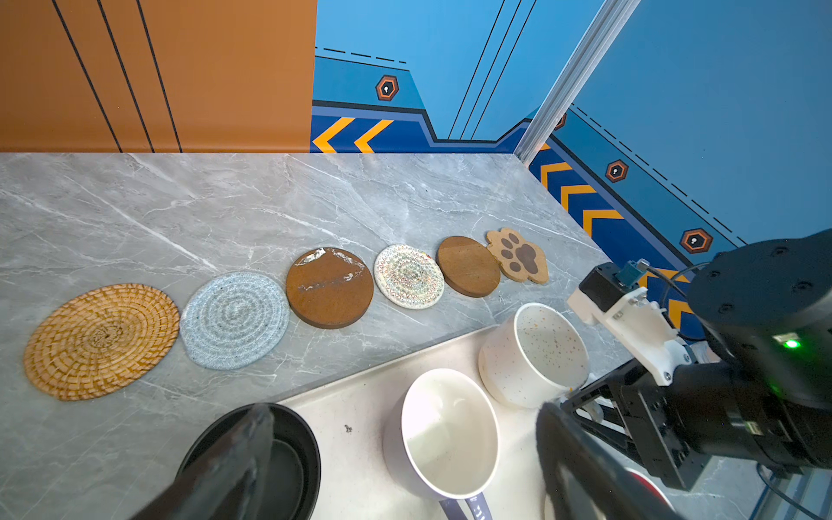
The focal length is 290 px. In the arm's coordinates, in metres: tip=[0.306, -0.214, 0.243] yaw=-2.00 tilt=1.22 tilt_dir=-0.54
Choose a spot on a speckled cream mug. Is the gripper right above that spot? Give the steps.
Speckled cream mug: at (544, 336)
Where the gripper would land: (322, 497)
Error right in the picture ≈ 0.235 m
Error up in the picture ≈ 0.146 m
Picture right, in the arm's axes = (cos(yaw), sin(yaw)) = (cos(-2.00), sin(-2.00)) = (-0.416, -0.909)
Picture up, in the arm's axes = (-sin(yaw), cos(yaw)) = (0.909, -0.416)
Move = error right × picture right + error up × picture up = 0.235 × (-0.416, -0.909) + 0.146 × (0.909, -0.416) = (0.035, -0.274) m
Target = tip + move = (0.306, -0.214) + (0.035, -0.274) = (0.341, -0.488) m
Length of the move = √(0.035² + (-0.274)²) = 0.276 m
Lined up (within 0.02 m)? 0.276 ≥ 0.02, so no
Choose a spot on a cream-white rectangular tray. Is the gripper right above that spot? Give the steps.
Cream-white rectangular tray: at (345, 410)
Where the gripper would land: (322, 497)
Error right in the picture ≈ 0.010 m
Error up in the picture ≈ 0.066 m
Picture right, in the arm's axes = (cos(yaw), sin(yaw)) = (cos(-2.00), sin(-2.00)) = (-0.416, -0.909)
Picture up, in the arm's axes = (-sin(yaw), cos(yaw)) = (0.909, -0.416)
Move = error right × picture right + error up × picture up = 0.010 × (-0.416, -0.909) + 0.066 × (0.909, -0.416) = (0.056, -0.037) m
Target = tip + move = (0.306, -0.214) + (0.056, -0.037) = (0.362, -0.251) m
Length of the move = √(0.056² + (-0.037)²) = 0.067 m
Lined up (within 0.02 m)? 0.067 ≥ 0.02, so no
